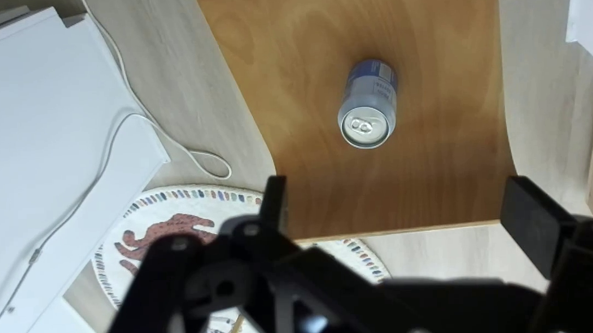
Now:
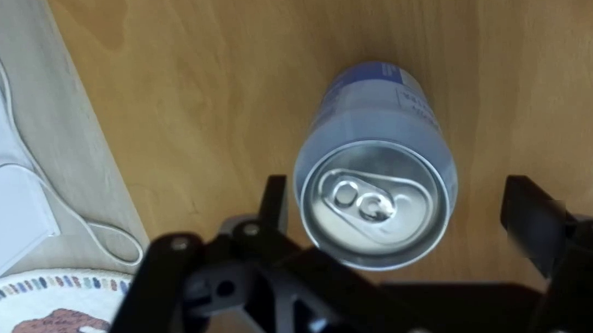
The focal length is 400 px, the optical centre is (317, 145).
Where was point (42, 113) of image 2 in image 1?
[148, 76]
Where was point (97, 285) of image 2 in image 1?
[202, 195]
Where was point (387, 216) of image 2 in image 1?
[370, 130]
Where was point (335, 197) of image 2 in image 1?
[352, 125]
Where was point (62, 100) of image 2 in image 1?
[161, 65]
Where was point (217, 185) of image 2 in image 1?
[299, 121]
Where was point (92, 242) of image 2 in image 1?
[194, 165]
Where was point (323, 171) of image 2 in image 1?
[347, 117]
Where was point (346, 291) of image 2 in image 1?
on the gripper
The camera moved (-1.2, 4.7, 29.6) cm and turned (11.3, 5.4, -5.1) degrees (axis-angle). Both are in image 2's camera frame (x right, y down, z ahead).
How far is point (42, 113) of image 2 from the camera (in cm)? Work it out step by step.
In image 1: (148, 76)
Lens distortion: small
Without the rotation = (148, 76) rotated by (-11.3, -5.4, 5.1) degrees = (109, 137)
Shift in x = 109 − 42 = 67 px
Pixels from centre = 109 − 317 = -208 px
Depth = (focal length × move right − pixels from centre × move ahead) ÷ shift = (400 × (-1.2) − (-208) × 29.6) ÷ 67 = (-480 − (-6156.8)) ÷ 67 = 5676.8 ÷ 67 = 84.7 cm
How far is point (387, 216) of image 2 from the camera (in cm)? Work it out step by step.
In image 1: (370, 130)
Lens distortion: small
Without the rotation = (370, 130) rotated by (-11.3, -5.4, 5.1) degrees = (330, 212)
Shift in x = 330 − 387 = -57 px
Pixels from centre = 330 − 317 = 13 px
Depth = (focal length × move right − pixels from centre × move ahead) ÷ shift = (400 × (-1.2) − 13 × 29.6) ÷ (-57) = (-480 − 384.8) ÷ (-57) = -864.8 ÷ (-57) = 15.2 cm
